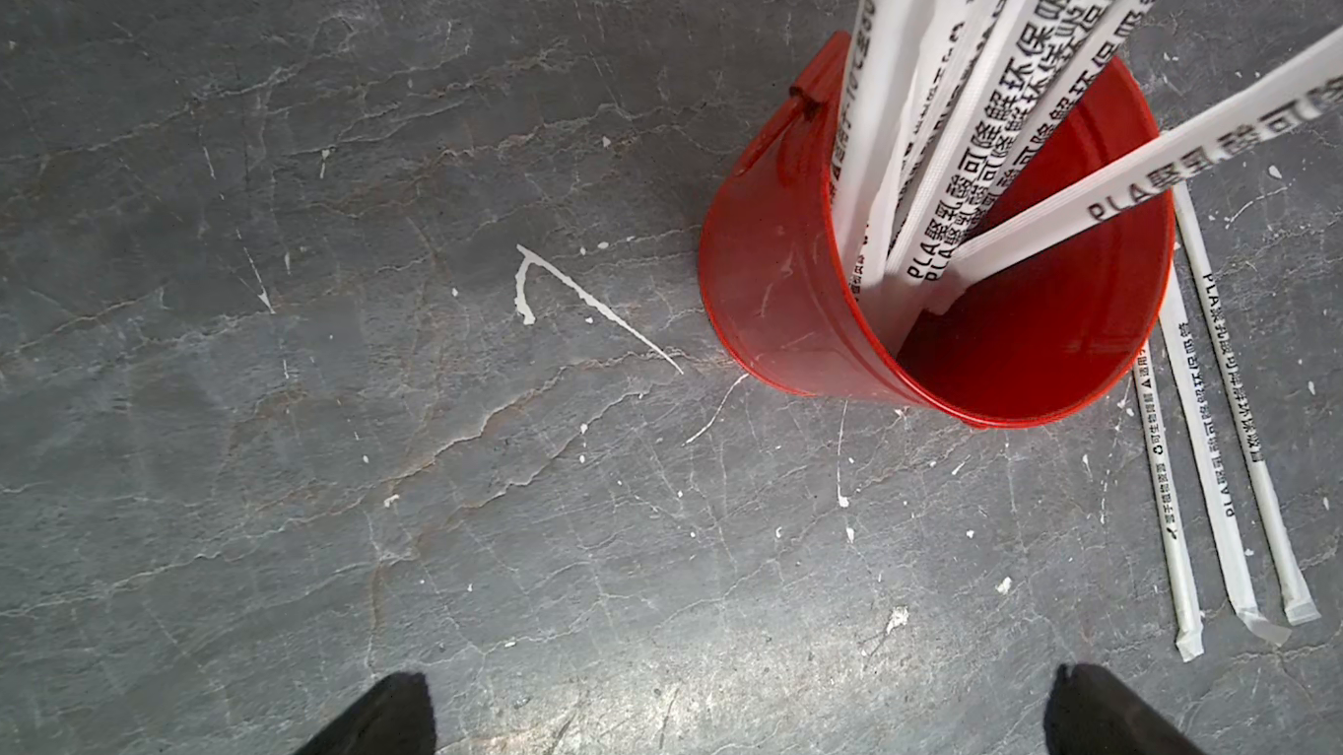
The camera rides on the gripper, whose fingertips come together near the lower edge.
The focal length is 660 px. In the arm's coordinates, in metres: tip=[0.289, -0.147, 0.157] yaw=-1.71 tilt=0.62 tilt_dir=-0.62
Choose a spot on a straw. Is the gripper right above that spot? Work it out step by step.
Straw: at (1301, 610)
Going straight down, the gripper lands at: (615, 525)
Gap right in the image ≈ 0.342 m
Gap up in the image ≈ -0.059 m
Image right, in the arm's axes = (cos(yaw), sin(yaw)) = (cos(-1.71), sin(-1.71)) = (-0.139, -0.990)
Image up, in the arm's axes = (-sin(yaw), cos(yaw)) = (0.990, -0.139)
Move = gap right * image right + gap up * image up = 0.342 * (-0.139, -0.990) + (-0.059) * (0.990, -0.139) = (-0.106, -0.330) m
Goal = tip + move = (0.289, -0.147) + (-0.106, -0.330) = (0.183, -0.477) m
Distance to move = sqrt((-0.106)^2 + (-0.330)^2) = 0.347 m
Lined up (within 0.02 m)? 0.347 >= 0.02, so no
